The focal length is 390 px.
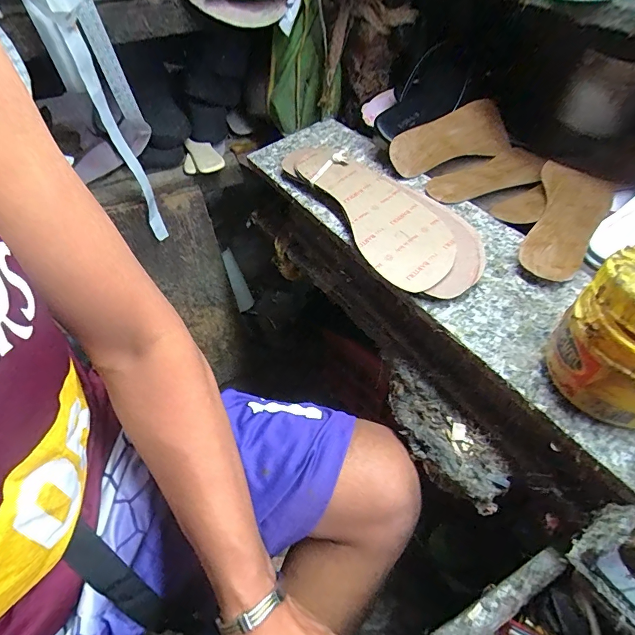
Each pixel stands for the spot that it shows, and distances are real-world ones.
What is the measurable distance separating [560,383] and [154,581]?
0.425m

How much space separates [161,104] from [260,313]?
2.054 ft

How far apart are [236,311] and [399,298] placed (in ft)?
1.872

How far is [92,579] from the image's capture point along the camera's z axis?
373 millimetres

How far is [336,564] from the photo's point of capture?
0.415 m

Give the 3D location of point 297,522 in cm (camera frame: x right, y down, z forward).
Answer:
(-2.0, 20.7, 39.7)

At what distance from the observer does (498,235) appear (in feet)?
1.374

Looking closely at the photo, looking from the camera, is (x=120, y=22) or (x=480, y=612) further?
(x=120, y=22)

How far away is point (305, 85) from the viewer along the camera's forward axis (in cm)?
60.9

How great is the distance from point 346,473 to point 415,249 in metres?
0.233

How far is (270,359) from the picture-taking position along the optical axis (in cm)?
120.3

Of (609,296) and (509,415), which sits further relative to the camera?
(509,415)

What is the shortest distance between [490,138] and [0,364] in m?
0.591

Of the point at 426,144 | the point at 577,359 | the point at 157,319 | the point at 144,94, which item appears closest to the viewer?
the point at 577,359

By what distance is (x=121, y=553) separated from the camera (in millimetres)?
388

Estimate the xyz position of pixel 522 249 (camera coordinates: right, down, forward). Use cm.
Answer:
(20.4, -6.7, 39.2)

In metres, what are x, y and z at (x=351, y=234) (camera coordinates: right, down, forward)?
(0.038, -0.092, 0.437)

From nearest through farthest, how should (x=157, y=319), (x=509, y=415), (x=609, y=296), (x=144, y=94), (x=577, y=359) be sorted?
(x=609, y=296), (x=577, y=359), (x=157, y=319), (x=509, y=415), (x=144, y=94)

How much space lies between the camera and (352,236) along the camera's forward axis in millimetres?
435

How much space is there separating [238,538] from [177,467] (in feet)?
0.247

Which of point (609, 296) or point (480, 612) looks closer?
point (609, 296)

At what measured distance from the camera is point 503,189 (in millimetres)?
477

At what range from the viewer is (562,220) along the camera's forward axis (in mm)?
415
